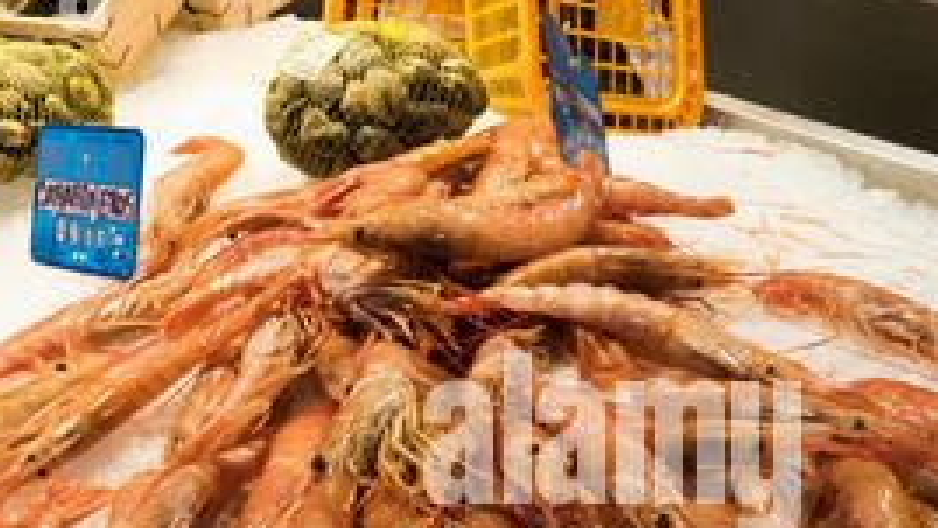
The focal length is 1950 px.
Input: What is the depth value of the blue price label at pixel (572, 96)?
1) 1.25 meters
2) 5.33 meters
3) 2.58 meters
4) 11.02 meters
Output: 1
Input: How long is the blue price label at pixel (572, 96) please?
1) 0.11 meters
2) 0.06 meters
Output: 1
